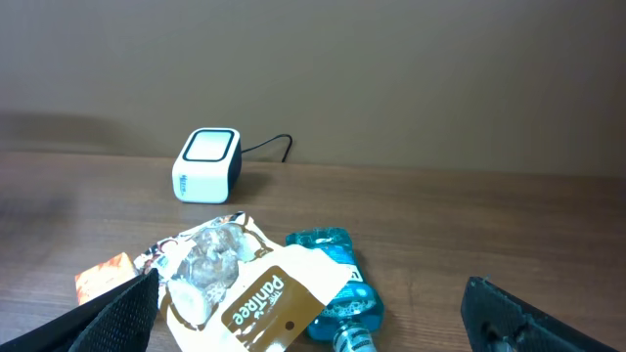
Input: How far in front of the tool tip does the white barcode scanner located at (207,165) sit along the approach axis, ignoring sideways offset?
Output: 0.37 metres
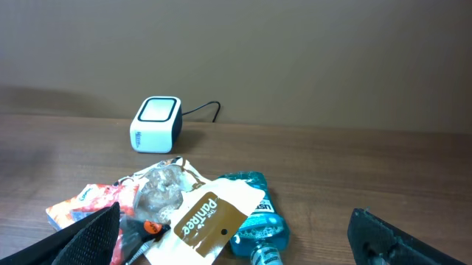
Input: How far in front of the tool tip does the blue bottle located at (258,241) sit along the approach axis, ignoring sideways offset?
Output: 0.12 metres
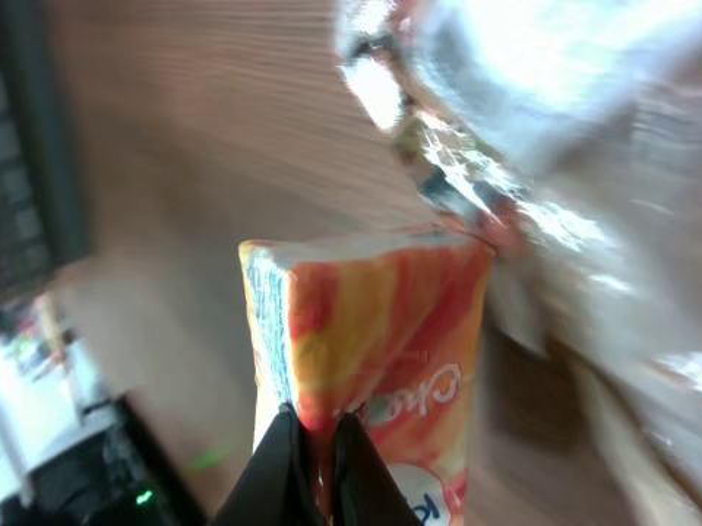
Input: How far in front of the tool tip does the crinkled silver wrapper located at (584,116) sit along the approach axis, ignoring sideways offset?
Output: 0.02 metres
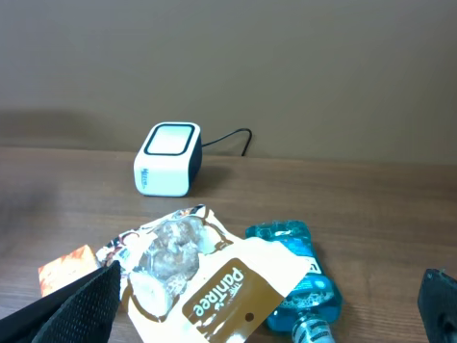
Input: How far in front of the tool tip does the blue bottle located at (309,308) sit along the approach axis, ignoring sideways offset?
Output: 0.12 metres
